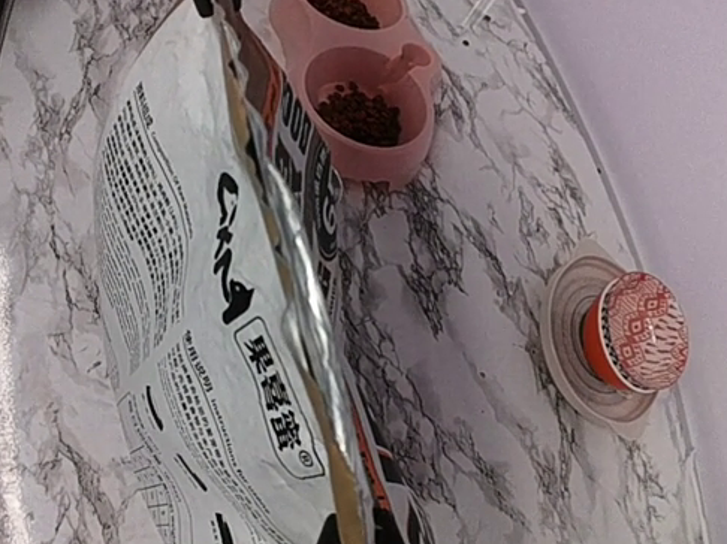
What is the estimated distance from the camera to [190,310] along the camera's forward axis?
0.15 meters

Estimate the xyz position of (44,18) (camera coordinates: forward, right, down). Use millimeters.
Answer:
(420, -330, -264)

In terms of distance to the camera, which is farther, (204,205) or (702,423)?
(702,423)

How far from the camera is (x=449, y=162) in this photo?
53.3cm

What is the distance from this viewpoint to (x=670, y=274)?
0.58 meters

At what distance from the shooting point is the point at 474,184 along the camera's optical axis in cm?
53.6

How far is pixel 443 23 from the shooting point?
0.63m

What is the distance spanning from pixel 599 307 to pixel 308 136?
0.35 m

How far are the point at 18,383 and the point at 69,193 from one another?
0.16 meters

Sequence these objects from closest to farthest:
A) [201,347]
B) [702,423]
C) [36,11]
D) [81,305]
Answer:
[201,347], [81,305], [36,11], [702,423]

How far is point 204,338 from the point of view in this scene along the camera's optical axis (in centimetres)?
13.8

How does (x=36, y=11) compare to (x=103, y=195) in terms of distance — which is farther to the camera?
(x=36, y=11)

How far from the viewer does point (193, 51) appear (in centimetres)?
14.6

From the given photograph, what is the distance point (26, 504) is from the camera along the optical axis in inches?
11.03

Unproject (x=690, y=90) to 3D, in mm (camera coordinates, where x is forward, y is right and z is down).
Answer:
(524, 405, -224)

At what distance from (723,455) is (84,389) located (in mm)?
688

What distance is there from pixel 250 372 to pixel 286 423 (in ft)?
0.05

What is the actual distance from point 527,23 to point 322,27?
42.3cm

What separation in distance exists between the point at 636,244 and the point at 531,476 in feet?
1.17

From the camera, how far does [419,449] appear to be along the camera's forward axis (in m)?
0.41

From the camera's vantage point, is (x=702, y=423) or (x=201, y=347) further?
(x=702, y=423)

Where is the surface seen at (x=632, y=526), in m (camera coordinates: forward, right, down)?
(0.455, 0.289, 0.272)

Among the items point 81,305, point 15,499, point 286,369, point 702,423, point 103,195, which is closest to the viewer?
point 286,369
